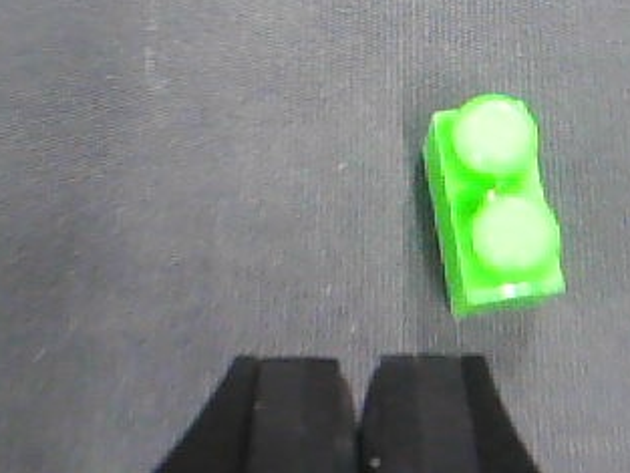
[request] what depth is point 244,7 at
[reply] approx. 36 cm
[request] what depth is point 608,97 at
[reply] approx. 36 cm
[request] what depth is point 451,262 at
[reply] approx. 32 cm
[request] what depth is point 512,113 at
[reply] approx. 30 cm
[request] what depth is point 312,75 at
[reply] approx. 36 cm
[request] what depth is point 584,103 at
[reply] approx. 36 cm
